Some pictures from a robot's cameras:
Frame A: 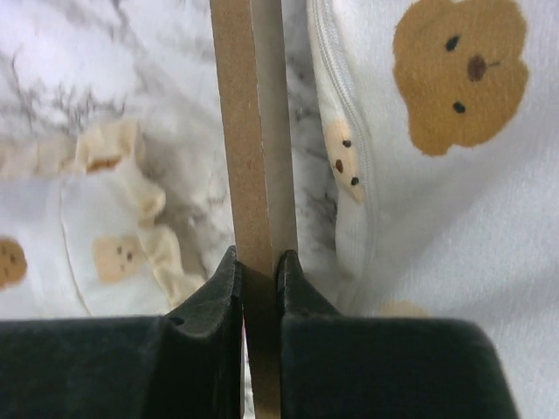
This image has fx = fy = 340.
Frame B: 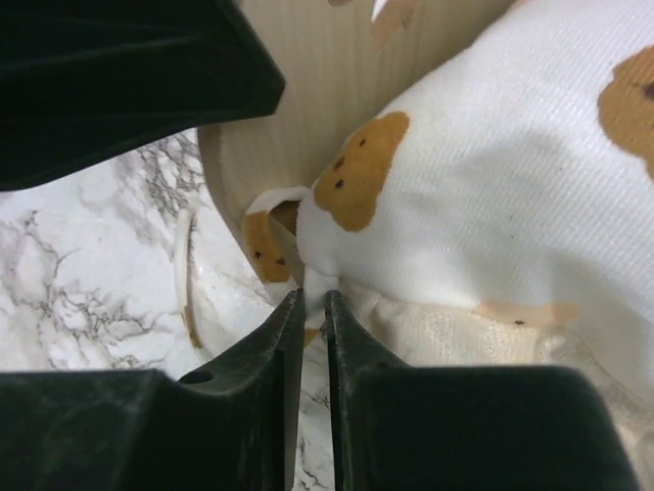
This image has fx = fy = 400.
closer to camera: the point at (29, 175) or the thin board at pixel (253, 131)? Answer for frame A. The thin board at pixel (253, 131).
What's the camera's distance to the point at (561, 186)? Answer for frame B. Around 9.6cm.
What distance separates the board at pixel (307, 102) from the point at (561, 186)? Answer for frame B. Around 8.8cm.
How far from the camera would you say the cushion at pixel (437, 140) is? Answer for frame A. Around 17.4cm.
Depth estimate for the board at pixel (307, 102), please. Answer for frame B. Around 14.3cm.
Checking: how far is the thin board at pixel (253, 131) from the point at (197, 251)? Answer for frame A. Around 19.0cm.
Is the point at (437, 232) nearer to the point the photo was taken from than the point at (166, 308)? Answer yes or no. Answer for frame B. Yes.
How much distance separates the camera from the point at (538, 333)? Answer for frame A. Around 16.8cm.
